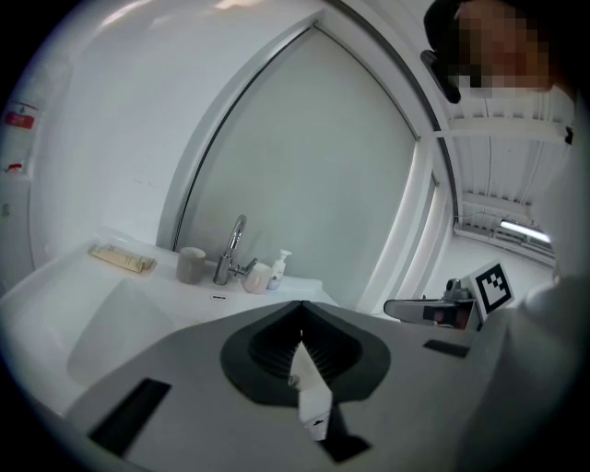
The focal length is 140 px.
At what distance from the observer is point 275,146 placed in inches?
23.98

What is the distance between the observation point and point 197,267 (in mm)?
367

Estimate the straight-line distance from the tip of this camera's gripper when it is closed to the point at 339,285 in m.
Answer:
1.064

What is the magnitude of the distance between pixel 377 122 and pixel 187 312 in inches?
64.55

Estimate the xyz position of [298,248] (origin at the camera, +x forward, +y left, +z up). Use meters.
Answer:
(0.798, 0.007, -0.083)

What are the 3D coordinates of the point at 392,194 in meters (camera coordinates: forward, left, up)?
(1.153, -0.879, 0.371)

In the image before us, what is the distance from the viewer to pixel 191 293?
1.165 feet

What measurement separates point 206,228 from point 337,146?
0.860 meters

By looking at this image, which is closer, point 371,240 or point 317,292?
point 317,292

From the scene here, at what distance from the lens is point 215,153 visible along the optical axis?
0.504 meters

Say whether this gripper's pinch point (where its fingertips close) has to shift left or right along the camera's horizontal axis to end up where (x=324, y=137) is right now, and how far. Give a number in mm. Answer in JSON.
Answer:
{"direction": "right", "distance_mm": 141}

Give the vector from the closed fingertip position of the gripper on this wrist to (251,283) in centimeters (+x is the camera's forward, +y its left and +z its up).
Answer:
(35.1, 17.8, -12.2)

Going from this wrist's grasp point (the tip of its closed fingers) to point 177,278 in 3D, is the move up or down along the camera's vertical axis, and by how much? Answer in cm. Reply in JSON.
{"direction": "down", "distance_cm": 8.8}

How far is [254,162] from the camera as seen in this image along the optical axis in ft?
1.932

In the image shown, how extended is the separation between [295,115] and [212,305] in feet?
3.063

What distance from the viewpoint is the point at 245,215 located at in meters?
0.626

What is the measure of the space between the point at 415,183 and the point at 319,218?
49.80 inches

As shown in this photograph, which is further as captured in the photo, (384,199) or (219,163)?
(384,199)

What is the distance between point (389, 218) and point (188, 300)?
1534 mm

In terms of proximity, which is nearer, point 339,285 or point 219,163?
point 219,163

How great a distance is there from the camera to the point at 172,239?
1.627 feet

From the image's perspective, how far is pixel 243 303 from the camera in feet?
1.461

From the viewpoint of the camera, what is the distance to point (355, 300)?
1250 mm

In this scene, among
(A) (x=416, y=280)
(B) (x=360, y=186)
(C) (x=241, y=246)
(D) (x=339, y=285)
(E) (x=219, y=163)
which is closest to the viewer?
(E) (x=219, y=163)

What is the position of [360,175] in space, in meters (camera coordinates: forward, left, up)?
(0.903, -0.438, 0.417)

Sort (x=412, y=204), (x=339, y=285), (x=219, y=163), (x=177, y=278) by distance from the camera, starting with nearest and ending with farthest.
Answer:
(x=177, y=278) → (x=219, y=163) → (x=339, y=285) → (x=412, y=204)

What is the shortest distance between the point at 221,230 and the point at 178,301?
1.144ft
